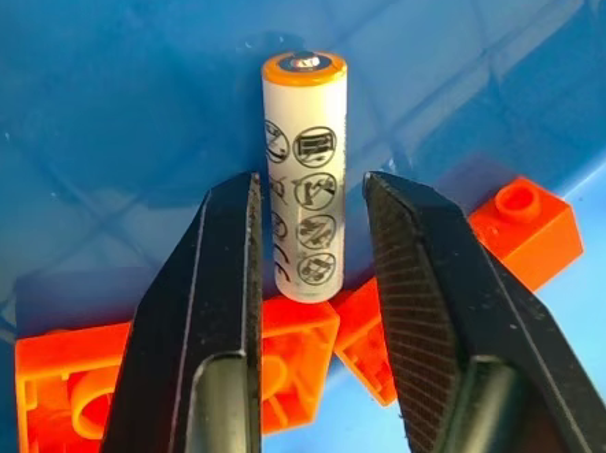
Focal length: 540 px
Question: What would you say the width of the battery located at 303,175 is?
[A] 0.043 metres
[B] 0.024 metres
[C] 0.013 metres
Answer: C

